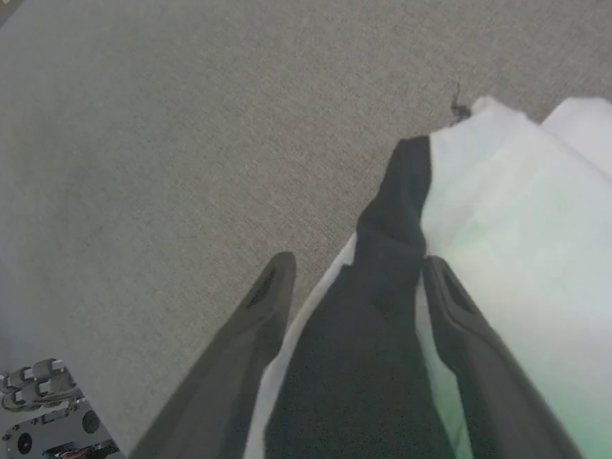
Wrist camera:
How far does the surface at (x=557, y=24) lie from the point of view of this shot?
14.2 cm from the camera.
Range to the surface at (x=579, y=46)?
It's 13.6 cm away.
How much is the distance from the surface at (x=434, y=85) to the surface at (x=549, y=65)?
~4.9 cm
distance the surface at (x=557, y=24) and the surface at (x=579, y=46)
Roughly 1.6 cm in a straight line.
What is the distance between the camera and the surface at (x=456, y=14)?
15.9 cm.
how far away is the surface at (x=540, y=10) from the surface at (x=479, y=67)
4.3 cm or so.
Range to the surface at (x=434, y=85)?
The depth is 15.1 cm.
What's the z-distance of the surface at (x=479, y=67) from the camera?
It's roughly 14.7 cm from the lens.
